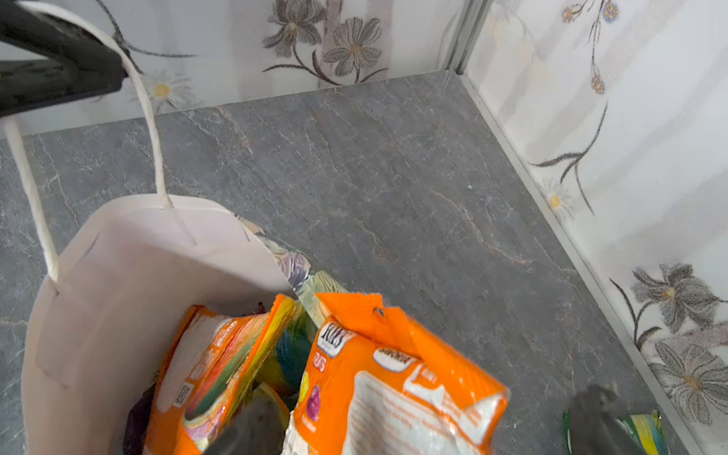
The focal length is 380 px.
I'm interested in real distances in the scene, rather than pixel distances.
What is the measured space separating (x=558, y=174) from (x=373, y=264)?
0.324 metres

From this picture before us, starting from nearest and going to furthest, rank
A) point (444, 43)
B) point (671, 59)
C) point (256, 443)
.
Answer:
point (256, 443)
point (671, 59)
point (444, 43)

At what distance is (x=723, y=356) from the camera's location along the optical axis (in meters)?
0.409

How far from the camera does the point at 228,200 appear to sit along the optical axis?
20.23 inches

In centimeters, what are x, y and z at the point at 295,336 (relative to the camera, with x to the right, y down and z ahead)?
(-3.9, 6.1, 24.6)

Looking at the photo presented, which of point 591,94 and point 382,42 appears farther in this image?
point 382,42

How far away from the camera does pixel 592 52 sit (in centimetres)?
45.6

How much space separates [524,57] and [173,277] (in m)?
0.550

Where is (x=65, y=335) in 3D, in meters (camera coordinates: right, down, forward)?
(-0.138, 0.046, 0.210)

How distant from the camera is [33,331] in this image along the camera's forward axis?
186mm

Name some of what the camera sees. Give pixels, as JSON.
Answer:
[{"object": "white cord handle", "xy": [152, 126]}]

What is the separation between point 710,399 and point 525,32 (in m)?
0.531

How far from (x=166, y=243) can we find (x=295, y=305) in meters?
0.091

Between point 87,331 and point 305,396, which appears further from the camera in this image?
point 87,331

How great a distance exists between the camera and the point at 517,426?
1.417 feet

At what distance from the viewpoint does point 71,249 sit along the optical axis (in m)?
0.198

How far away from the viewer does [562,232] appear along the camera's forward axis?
56.5 centimetres

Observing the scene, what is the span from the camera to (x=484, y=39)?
2.075ft
